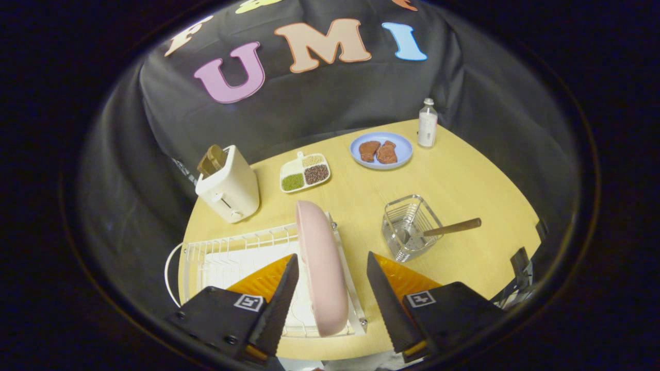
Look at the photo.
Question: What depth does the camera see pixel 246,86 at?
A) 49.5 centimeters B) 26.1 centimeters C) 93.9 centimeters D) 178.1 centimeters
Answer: A

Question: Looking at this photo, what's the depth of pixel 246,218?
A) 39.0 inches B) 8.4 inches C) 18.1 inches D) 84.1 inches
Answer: C

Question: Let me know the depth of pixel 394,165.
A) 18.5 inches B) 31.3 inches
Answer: A

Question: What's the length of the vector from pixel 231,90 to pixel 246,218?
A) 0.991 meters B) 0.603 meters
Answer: B

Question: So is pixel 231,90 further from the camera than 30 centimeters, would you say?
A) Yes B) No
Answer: A

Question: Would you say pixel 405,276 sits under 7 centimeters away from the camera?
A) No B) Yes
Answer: A

